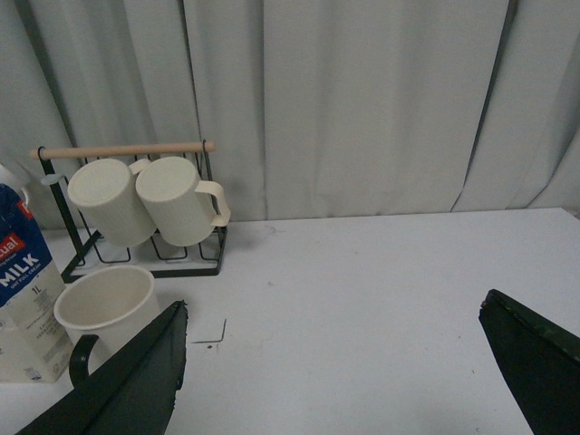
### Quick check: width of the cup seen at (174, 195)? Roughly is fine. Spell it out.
Three inches.

